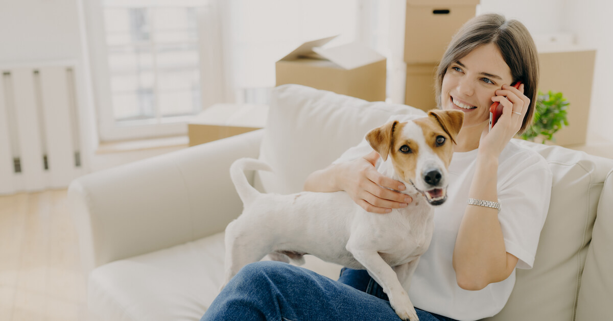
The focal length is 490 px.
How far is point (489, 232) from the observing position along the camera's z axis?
1.08m

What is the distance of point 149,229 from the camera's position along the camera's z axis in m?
1.69

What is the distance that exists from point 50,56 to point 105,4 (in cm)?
51

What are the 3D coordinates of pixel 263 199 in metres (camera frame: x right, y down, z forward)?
(-0.12, 0.11, 1.32)

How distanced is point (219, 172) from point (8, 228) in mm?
1689

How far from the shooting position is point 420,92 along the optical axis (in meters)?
2.44

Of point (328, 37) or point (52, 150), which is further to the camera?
point (52, 150)

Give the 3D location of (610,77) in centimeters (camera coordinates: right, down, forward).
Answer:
(233, -63, 372)

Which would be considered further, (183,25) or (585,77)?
(183,25)

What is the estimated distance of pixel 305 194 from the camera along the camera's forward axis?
1321 millimetres

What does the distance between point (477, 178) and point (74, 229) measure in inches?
94.7

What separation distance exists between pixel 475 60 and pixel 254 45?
8.22 ft

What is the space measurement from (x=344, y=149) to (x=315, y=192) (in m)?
0.28

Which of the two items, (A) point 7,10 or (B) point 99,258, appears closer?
(B) point 99,258

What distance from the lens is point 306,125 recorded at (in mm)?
1709

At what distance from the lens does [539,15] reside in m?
4.09

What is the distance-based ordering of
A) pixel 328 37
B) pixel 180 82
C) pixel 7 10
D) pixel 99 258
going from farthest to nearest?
pixel 180 82, pixel 7 10, pixel 328 37, pixel 99 258

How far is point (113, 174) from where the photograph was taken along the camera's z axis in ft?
5.60

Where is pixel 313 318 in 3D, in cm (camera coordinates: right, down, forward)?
(2, 33, 102)

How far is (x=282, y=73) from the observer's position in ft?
7.25

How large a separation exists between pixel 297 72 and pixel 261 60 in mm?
1442

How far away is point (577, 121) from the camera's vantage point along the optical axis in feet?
9.57

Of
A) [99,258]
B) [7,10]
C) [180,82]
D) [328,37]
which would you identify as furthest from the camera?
[180,82]
